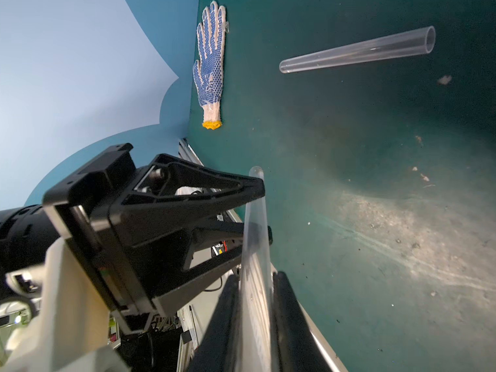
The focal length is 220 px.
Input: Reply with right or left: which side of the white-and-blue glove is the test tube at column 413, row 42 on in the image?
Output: Right.
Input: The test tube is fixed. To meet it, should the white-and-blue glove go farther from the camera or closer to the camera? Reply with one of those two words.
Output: Closer.
